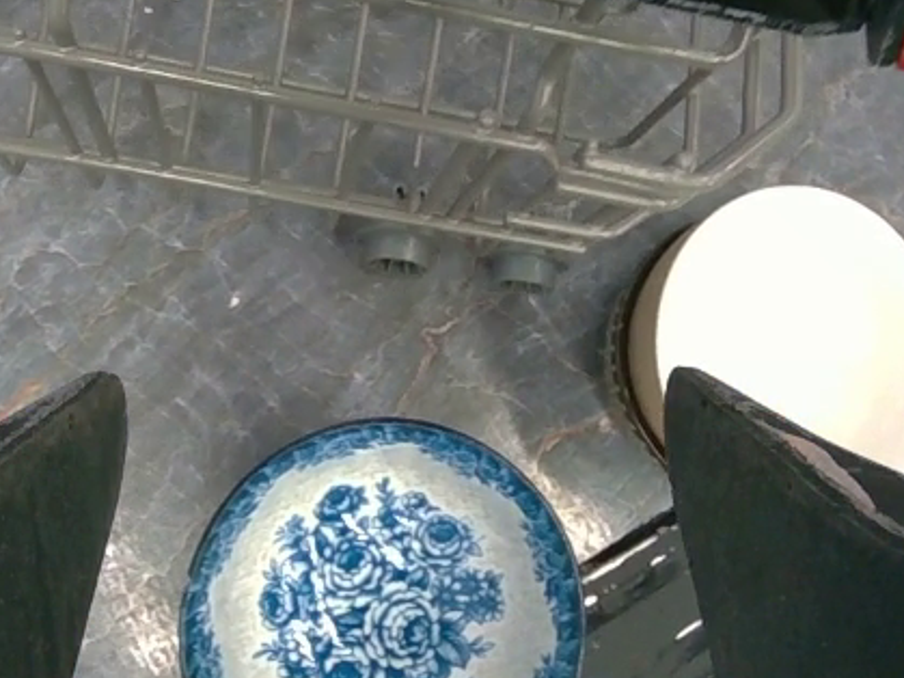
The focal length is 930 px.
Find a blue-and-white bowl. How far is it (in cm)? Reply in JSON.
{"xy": [385, 609], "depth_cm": 31.5}
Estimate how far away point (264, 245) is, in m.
0.386
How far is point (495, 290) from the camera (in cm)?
39.6
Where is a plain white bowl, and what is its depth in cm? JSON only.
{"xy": [790, 322], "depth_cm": 34.6}
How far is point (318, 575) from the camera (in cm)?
31.3
